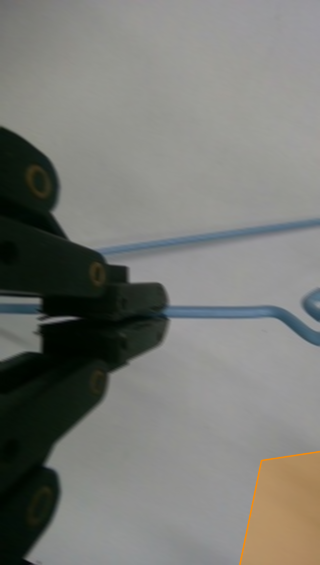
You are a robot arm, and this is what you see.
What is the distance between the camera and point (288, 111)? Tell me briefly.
Close to 21.5 centimetres.

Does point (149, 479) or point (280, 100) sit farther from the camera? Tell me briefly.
Point (280, 100) lies farther out.

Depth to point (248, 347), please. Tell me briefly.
Depth: 19.3 centimetres.

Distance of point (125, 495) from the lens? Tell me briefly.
It's about 17.2 centimetres away.

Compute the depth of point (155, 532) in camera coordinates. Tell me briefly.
17.3 centimetres from the camera.

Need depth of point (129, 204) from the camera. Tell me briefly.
Maybe 19.0 centimetres.

